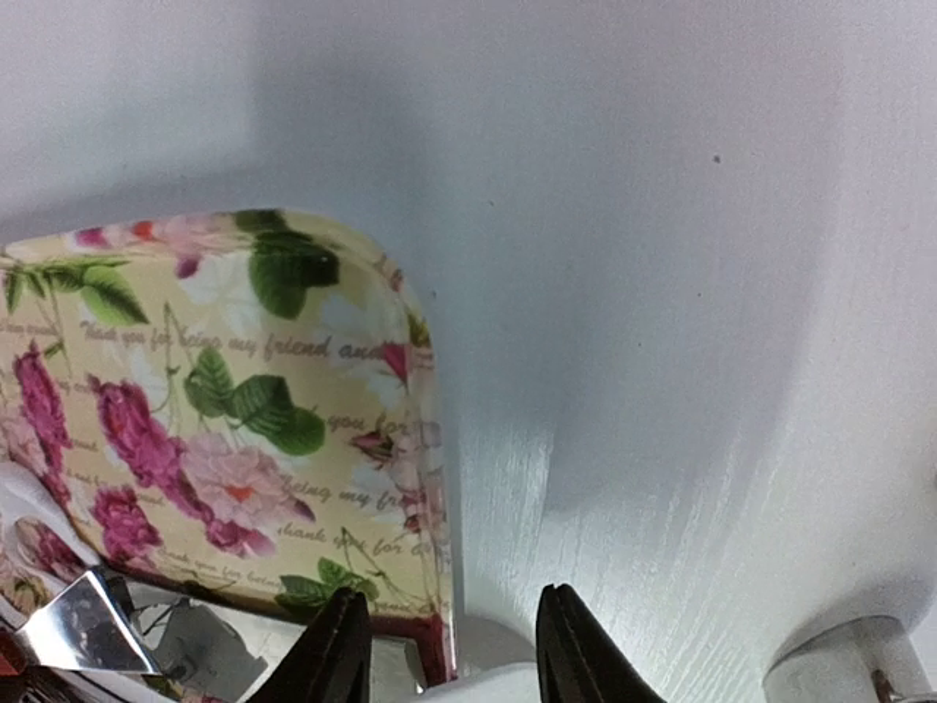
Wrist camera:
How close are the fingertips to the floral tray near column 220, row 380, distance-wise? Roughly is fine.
7 centimetres.
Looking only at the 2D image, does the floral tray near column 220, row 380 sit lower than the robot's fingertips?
No.
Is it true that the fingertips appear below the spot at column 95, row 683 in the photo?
No.
